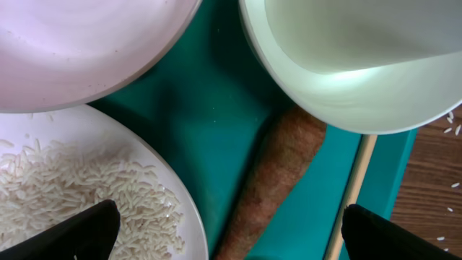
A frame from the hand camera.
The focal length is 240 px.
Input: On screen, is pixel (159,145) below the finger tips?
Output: no
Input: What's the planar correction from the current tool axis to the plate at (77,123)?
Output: left: 0.072 m; up: 0.027 m
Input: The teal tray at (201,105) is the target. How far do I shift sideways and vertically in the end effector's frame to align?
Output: left: 0.015 m; up: 0.030 m
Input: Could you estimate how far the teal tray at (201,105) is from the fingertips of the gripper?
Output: roughly 0.057 m
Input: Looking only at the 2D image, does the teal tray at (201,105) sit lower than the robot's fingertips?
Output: no
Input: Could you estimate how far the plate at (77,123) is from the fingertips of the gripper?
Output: roughly 0.082 m
